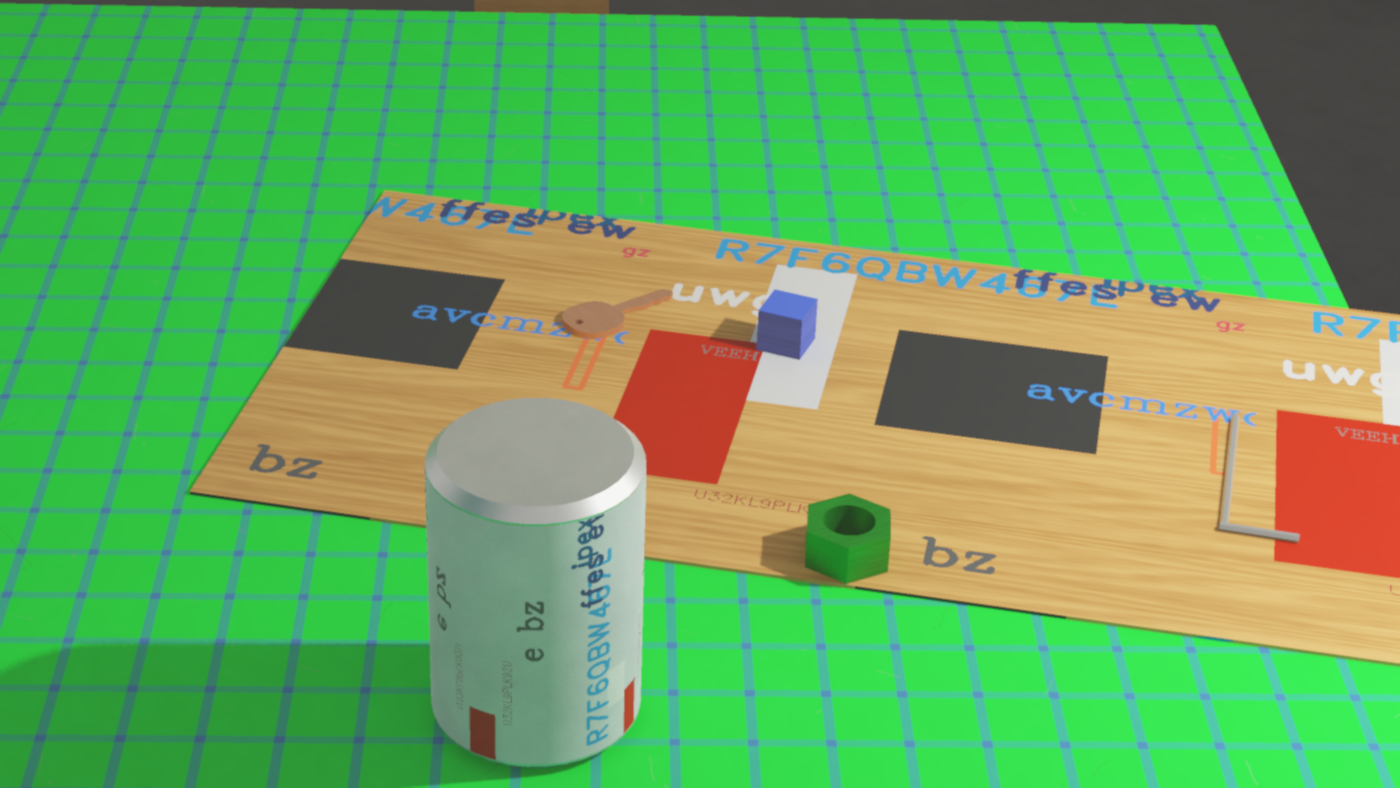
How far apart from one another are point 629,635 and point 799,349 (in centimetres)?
26.9

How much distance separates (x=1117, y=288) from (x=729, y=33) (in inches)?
12.74

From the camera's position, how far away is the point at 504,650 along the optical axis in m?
0.870

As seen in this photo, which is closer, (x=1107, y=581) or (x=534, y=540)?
(x=534, y=540)

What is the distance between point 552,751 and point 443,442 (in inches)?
4.48

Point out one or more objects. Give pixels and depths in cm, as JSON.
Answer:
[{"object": "nut", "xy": [848, 538], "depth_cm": 99.1}, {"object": "block", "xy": [787, 324], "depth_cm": 112.6}]

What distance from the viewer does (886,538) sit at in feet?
3.257

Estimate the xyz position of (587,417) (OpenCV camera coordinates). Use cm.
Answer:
(-3.8, 0.8, 88.9)

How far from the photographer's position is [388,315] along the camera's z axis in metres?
1.154

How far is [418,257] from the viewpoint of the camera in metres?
1.199

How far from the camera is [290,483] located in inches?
40.97

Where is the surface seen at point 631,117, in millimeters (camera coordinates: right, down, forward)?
(-35, -141, 1332)

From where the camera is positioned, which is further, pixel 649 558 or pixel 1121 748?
pixel 649 558

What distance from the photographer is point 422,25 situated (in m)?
1.419

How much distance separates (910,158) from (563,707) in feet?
1.636

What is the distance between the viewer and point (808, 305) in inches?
44.60

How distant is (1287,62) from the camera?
138.54 inches

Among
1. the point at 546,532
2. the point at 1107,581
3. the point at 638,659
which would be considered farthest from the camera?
the point at 1107,581
